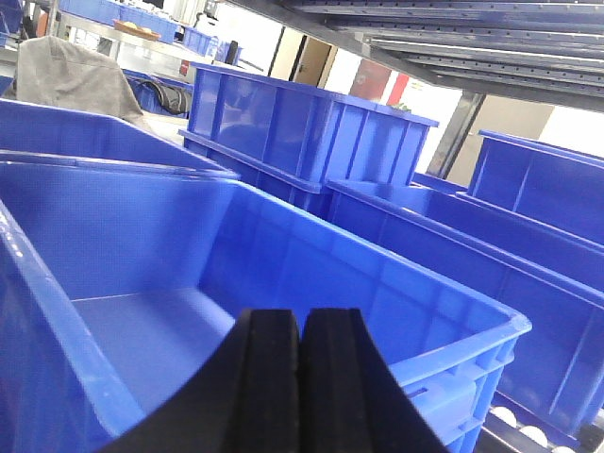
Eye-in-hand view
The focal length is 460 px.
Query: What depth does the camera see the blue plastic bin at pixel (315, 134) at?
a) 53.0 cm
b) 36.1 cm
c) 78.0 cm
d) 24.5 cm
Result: c) 78.0 cm
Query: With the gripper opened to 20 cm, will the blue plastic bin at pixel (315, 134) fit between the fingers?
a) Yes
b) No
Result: a) Yes
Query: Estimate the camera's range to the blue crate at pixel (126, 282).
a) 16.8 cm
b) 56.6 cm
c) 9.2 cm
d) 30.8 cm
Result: b) 56.6 cm
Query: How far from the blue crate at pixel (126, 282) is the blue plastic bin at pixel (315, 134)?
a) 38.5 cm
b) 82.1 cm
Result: a) 38.5 cm
